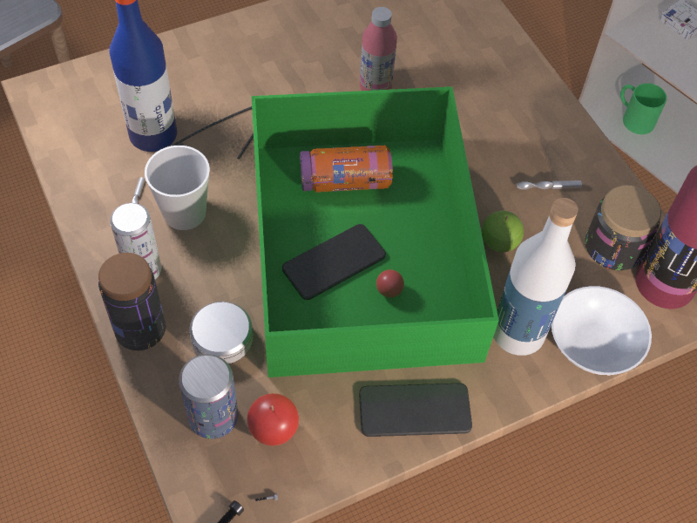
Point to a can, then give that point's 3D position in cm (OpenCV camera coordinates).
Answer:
[136,234], at (-28.1, -3.6, 133.0)

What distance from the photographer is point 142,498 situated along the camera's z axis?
2023mm

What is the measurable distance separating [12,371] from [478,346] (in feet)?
3.991

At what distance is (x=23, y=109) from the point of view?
5.263ft

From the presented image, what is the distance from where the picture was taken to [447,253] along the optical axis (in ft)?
4.867

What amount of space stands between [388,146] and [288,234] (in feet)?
0.745

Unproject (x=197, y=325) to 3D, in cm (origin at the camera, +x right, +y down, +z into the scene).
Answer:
(-20.6, 8.7, 136.8)

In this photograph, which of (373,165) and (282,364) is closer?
(282,364)

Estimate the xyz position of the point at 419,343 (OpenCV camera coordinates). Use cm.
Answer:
(9.4, 10.7, 132.4)

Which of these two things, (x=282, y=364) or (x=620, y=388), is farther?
(x=620, y=388)

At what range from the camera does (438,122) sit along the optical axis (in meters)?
1.562

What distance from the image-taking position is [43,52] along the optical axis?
2656 millimetres

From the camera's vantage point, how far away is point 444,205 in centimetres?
153.0

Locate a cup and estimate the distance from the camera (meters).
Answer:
(176, 179), 1.493 meters

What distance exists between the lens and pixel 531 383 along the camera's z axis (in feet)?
4.520

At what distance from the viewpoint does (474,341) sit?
133.4cm

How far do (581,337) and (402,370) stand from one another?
259 millimetres

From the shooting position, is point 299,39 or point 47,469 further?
point 47,469

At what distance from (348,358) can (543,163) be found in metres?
0.483
